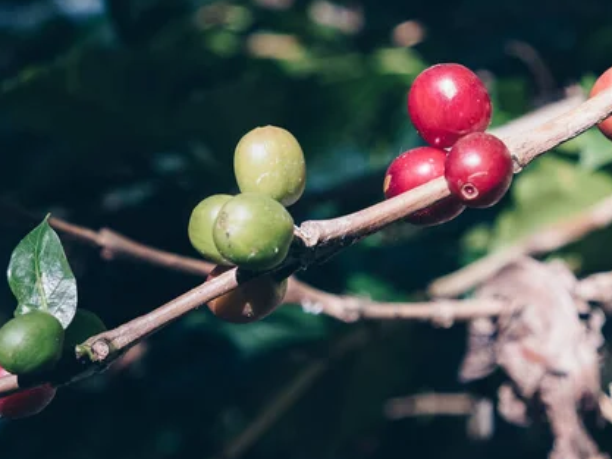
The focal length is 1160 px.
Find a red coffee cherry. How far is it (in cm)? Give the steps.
Pixel: (448, 104)
Opposite edges: (411, 118), (486, 91)
Span in the image = √((486 - 411)² + (118 - 91)²) = 80 px
True span ≈ 1.4 cm
Distance from the camera = focal length × true span / span in the image = 1160 × 1.4 / 80 = 20.3 cm
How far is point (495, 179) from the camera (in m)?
0.18
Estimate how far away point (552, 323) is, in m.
0.26
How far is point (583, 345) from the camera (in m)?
0.26
